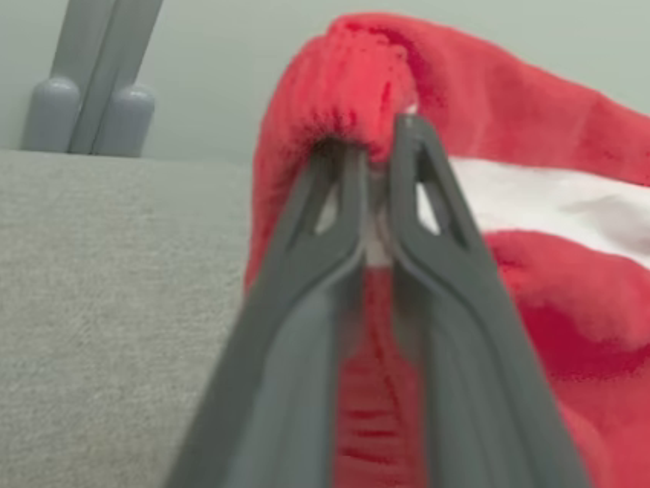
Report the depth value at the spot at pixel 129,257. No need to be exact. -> 35 centimetres
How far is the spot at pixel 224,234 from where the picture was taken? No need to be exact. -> 39 centimetres
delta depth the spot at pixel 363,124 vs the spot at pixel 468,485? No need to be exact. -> 3 centimetres
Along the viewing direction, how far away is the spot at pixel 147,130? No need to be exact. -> 73 centimetres
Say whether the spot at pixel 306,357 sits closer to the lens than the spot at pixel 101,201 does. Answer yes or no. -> yes
